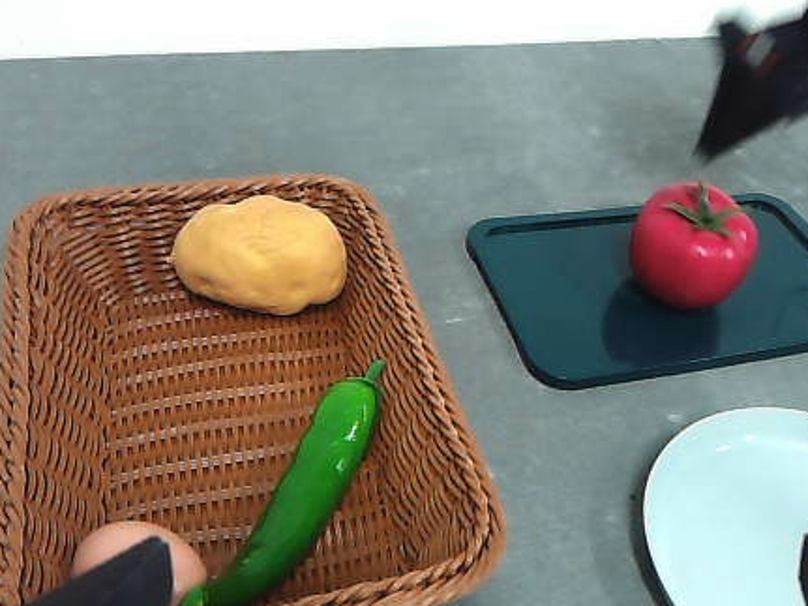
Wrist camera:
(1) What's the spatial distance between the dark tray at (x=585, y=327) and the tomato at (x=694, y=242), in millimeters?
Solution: 86 mm
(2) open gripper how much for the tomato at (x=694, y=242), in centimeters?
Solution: 7.9 cm
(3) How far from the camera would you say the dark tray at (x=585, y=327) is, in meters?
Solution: 0.547 m
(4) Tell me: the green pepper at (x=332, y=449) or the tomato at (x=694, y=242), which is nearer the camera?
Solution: the green pepper
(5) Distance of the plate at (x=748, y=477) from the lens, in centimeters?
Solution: 47.4 cm
